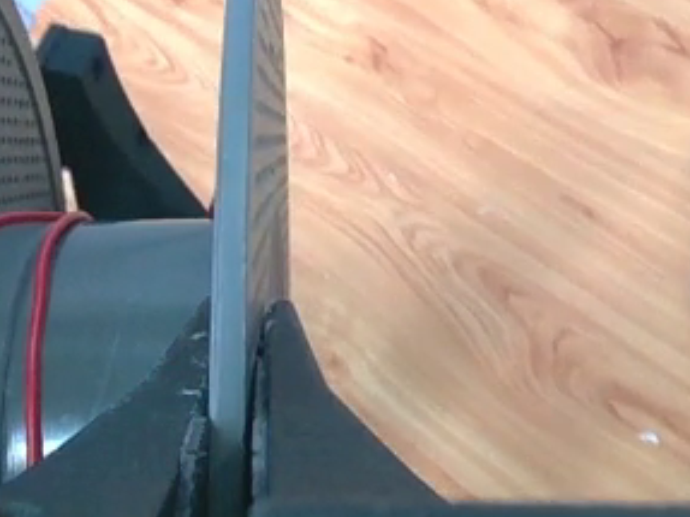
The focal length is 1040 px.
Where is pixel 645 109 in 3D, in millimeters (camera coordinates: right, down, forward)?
(182, -92, 634)

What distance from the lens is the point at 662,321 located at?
22.78 inches

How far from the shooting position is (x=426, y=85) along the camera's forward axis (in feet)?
2.260

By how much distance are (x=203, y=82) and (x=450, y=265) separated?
0.792ft

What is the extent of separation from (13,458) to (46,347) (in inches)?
0.64

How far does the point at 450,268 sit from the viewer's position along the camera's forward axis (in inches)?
24.68

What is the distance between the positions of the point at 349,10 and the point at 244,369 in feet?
2.146

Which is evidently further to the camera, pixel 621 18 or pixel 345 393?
pixel 621 18

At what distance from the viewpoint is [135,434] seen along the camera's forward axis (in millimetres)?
93

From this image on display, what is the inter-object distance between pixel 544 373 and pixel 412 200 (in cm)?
13.9

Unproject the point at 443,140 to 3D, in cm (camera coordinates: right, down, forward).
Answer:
(6.3, -7.7, 66.6)

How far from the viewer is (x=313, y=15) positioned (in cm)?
74.0

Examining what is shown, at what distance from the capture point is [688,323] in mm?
574

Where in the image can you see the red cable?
(39, 301)

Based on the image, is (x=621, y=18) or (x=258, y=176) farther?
(x=621, y=18)

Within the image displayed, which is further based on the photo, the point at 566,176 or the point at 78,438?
the point at 566,176

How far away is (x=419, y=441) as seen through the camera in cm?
58.7

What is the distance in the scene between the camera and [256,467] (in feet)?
0.284
